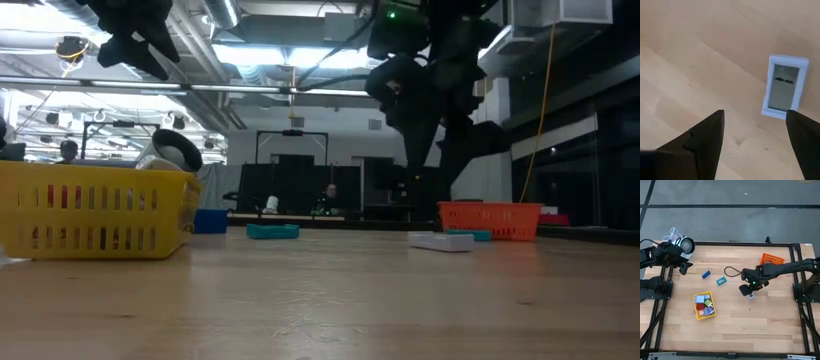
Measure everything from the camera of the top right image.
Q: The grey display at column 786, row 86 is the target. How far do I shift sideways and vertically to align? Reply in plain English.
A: Move 3.2 cm right and 0.3 cm up to align with the grey display at column 786, row 86.
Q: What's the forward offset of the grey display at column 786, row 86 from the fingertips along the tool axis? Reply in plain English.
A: 5.3 cm forward.
